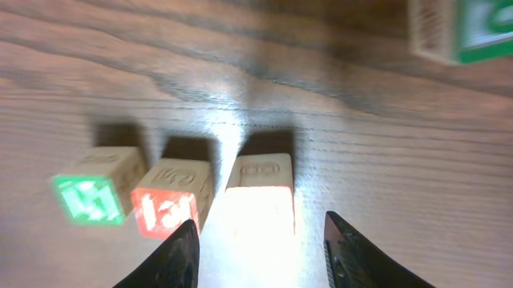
1. The green-edged cube located at x=462, y=28 sits on which side of the fingers, left or right?
right
2. My hand camera: how far up or down to the green-edged cube located at x=462, y=28 from my aim (centimeters)? Roughly is fine.
up 7
3. Teleop check — nudging the hand 3 cm forward, would it still be short of the green-edged cube located at x=462, y=28?
nope
